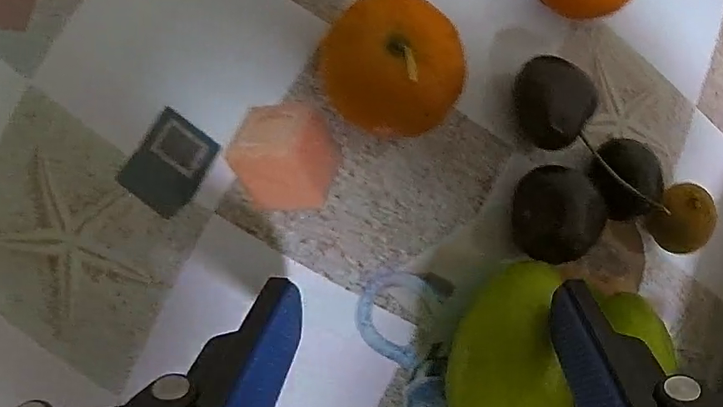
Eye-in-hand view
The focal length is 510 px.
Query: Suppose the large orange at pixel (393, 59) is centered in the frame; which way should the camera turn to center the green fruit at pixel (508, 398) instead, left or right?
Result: right
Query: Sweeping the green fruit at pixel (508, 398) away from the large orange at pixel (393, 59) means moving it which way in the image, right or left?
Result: right
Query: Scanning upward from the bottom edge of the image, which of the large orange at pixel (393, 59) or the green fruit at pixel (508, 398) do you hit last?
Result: the large orange
